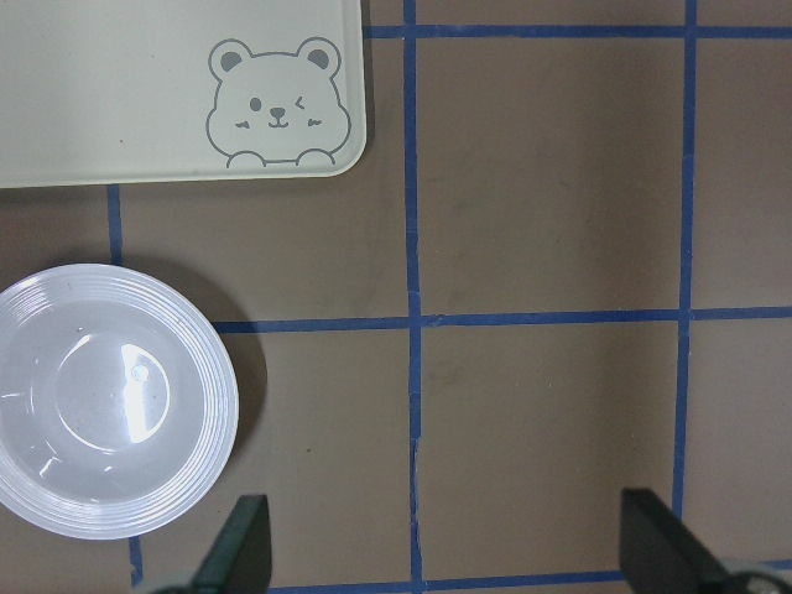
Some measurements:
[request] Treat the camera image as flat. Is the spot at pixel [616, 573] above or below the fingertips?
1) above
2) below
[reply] 2) below
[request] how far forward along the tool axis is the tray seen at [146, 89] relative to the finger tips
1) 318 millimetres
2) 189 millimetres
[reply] 1) 318 millimetres
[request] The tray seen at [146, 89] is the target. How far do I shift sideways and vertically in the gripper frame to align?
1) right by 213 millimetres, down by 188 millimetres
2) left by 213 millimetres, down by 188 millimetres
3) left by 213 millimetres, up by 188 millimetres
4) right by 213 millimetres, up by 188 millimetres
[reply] 3) left by 213 millimetres, up by 188 millimetres
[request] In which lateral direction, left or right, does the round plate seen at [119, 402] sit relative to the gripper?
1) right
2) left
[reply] 2) left
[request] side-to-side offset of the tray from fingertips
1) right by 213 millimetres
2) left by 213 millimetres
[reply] 2) left by 213 millimetres
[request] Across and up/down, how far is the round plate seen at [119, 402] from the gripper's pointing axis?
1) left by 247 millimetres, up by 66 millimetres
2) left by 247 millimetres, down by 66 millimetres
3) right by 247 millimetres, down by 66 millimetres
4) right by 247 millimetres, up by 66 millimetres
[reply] 2) left by 247 millimetres, down by 66 millimetres
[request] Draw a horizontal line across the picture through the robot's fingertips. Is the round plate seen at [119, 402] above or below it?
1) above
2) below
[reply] 1) above
